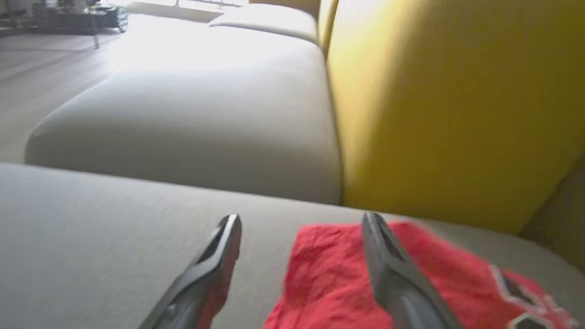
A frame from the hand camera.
- How far from the camera would you say the garment at (x=333, y=324) is (inches)? No need to be exact.
= 7
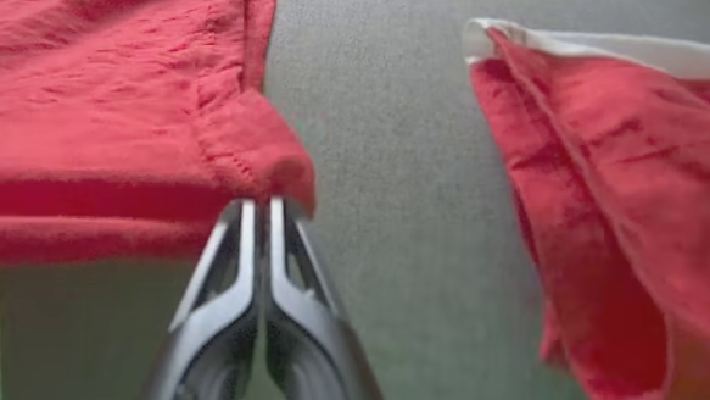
- How far from the camera would you say point (x=555, y=175) is (inches)? No need to be exact.
= 7
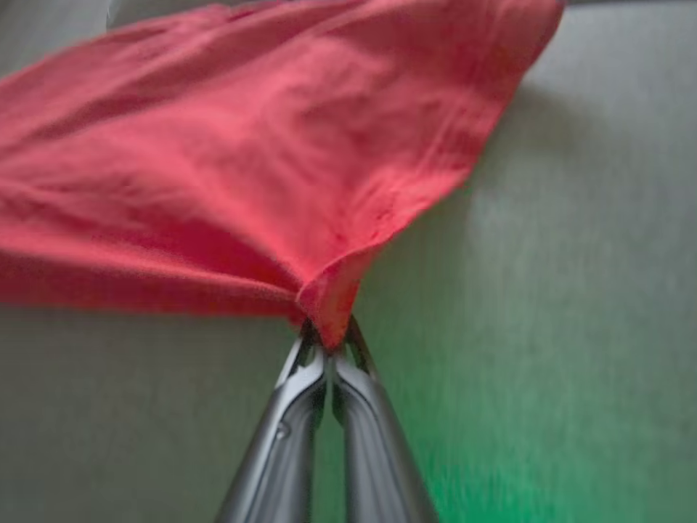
- How far from the camera would you say point (x=492, y=467) is (inches)? No need to be exact.
= 4
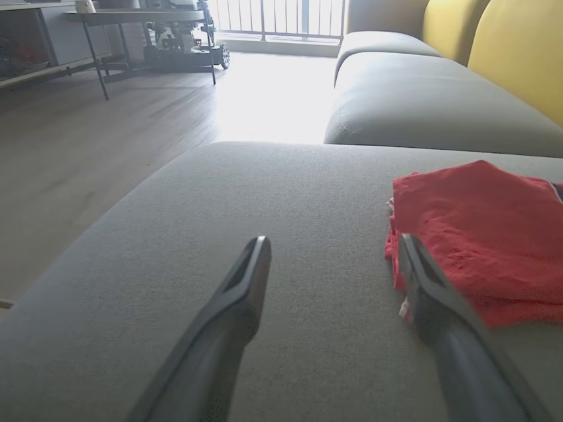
- How far from the camera would you say the garment at (x=491, y=242) is (inches)? No need to be exact.
= 9
